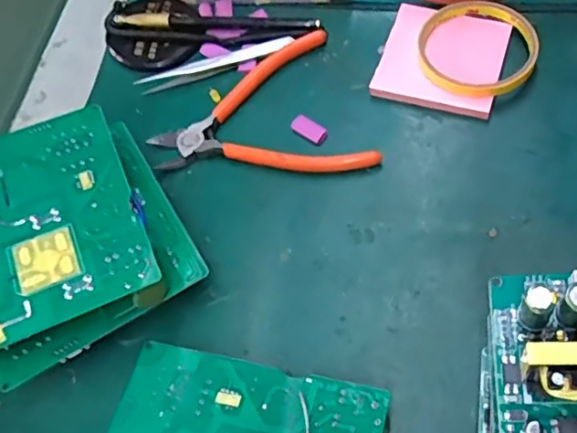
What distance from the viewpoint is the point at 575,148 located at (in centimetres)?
33.5

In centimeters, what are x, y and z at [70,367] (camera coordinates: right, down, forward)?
(-11.6, 8.4, 33.9)

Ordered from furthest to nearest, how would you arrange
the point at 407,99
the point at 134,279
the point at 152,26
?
the point at 152,26, the point at 407,99, the point at 134,279

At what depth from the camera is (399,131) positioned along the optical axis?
37.1 cm

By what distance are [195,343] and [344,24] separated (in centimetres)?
25.8

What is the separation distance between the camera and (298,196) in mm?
364

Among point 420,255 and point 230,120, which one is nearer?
point 420,255

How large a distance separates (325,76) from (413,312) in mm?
191

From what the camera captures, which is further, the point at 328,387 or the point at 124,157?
the point at 124,157

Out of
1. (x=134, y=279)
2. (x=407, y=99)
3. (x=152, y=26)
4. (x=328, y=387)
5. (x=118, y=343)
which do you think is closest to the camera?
(x=328, y=387)

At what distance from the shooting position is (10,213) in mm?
338

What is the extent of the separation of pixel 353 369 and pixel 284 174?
13.8cm

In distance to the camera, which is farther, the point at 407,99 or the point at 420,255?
the point at 407,99

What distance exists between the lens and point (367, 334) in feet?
1.012

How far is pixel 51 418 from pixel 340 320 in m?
0.161

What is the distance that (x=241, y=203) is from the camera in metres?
0.373

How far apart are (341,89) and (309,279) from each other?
14.7 cm

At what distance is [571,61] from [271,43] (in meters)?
0.223

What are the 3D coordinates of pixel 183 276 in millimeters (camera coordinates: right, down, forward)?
(-56, 34, 328)

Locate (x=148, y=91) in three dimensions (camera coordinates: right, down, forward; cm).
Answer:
(-9.5, -8.9, 42.9)

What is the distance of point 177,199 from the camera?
0.383m

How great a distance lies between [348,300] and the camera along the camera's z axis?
0.321 meters

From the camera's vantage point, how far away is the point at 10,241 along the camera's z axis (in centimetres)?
32.9
